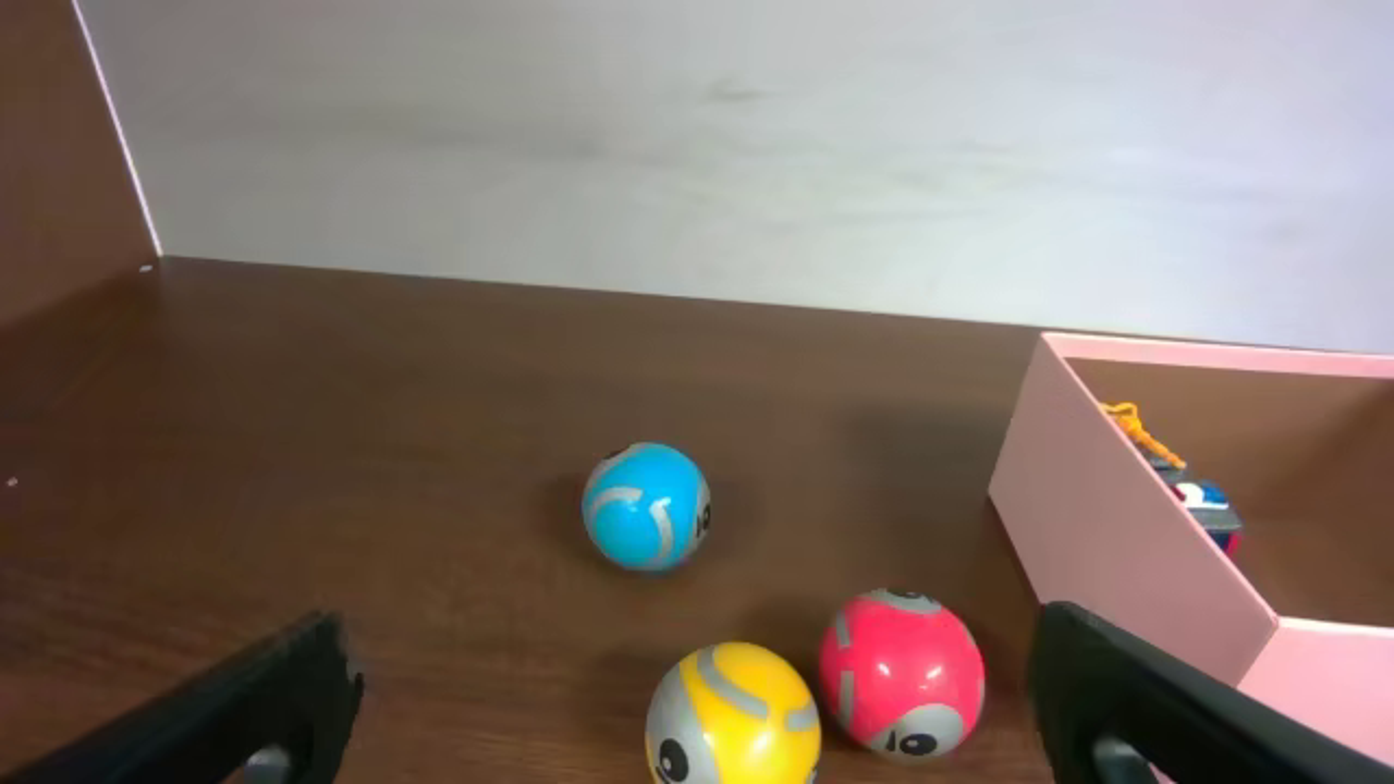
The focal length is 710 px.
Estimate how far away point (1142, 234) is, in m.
0.57
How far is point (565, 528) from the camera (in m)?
0.37
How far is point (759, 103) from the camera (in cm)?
55.8
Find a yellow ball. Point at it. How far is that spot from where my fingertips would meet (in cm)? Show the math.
Where the fingertips would meet: at (691, 644), depth ≈ 9.5 cm
Yellow ball: at (732, 732), depth ≈ 21.8 cm
Ahead = object depth - fingertip depth = 21.8 - 9.5 = 12.3 cm
Right of the fingertips ≈ 1.2 cm
Down from the fingertips ≈ 7.1 cm
Straight-line distance = sqrt(ahead^2 + right^2 + down^2) = sqrt(12.3^2 + 1.2^2 + 7.1^2) = 14.3 cm
